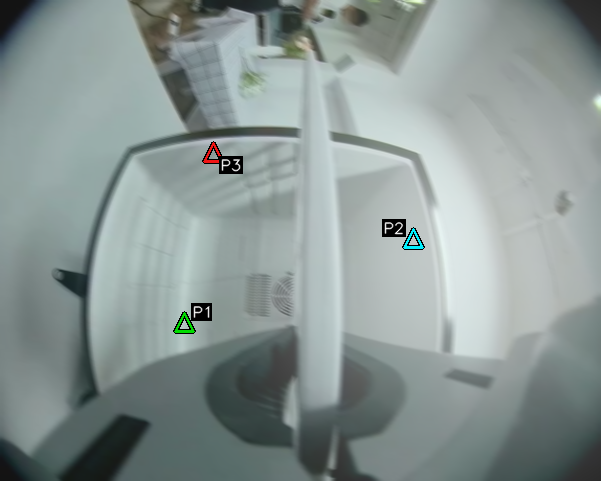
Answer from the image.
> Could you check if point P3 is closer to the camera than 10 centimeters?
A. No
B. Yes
A.
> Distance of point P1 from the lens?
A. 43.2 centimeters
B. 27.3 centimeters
B.
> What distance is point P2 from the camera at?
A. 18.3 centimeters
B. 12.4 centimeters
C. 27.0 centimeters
A.
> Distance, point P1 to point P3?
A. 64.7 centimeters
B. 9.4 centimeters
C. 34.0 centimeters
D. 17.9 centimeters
C.
